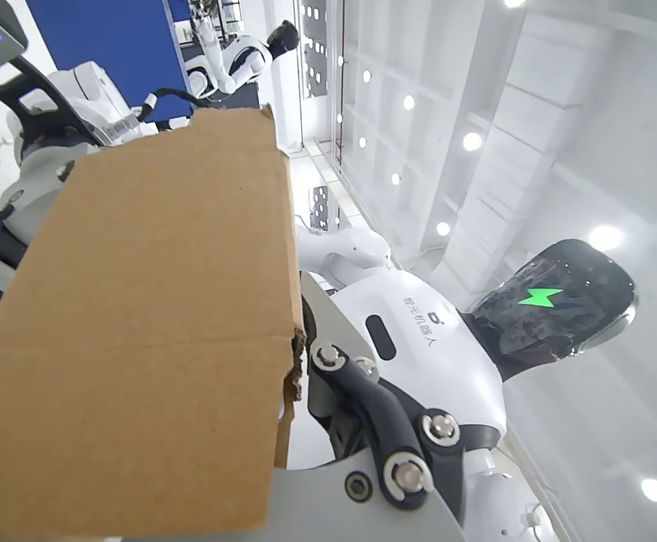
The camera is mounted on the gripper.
**Who's closer to the camera, the spot at [375, 168] or the carton at [152, 314]? Answer in JSON.**
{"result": "carton at [152, 314]"}

**Quick check: how far is the spot at [375, 168] from the carton at [152, 314]? (in meters) Round it. Answer in JSON.**
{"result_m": 6.8}

**Tell me whether the spot at [319, 326] is closer to the camera than the spot at [444, 210]. Answer in JSON.**
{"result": true}

